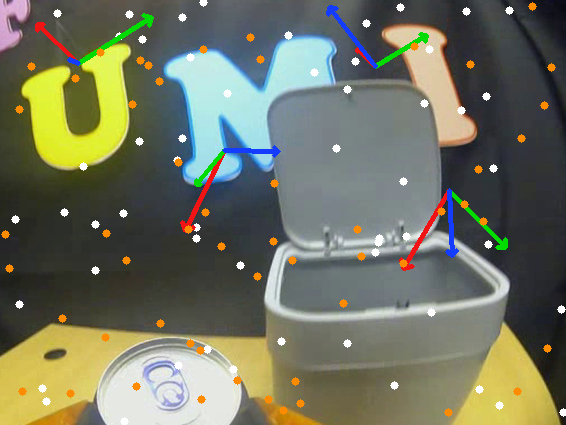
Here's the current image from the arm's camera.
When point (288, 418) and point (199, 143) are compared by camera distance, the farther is point (199, 143).
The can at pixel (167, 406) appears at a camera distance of 107 mm.
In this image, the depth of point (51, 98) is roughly 650 mm.
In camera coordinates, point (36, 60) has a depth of 636 mm.
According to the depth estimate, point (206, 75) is 665 mm from the camera.
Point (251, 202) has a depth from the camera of 687 mm.
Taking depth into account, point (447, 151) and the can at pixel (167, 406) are 720 mm apart.
